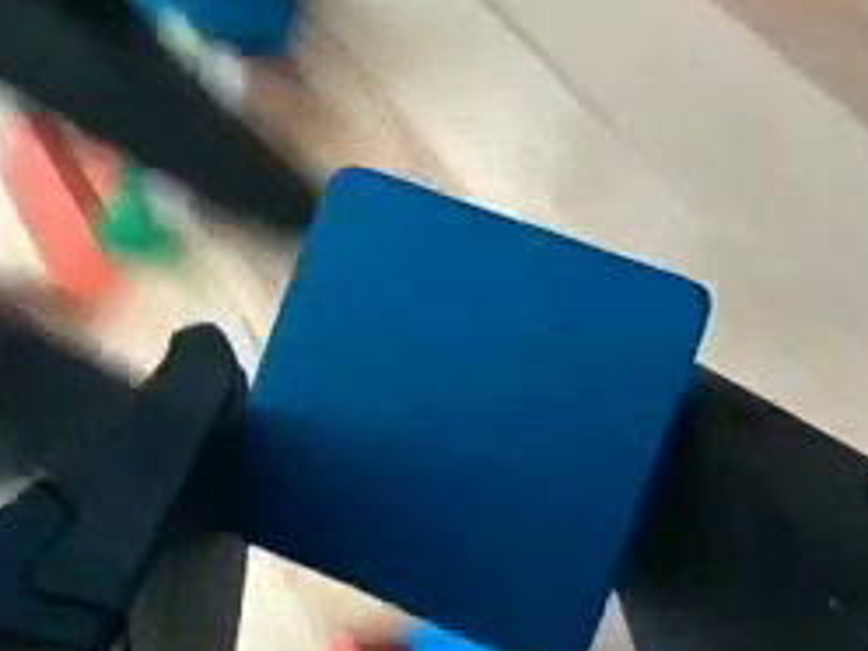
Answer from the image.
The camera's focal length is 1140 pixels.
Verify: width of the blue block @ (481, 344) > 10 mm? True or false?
True.
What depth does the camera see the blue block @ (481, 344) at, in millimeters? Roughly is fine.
82 mm, roughly.
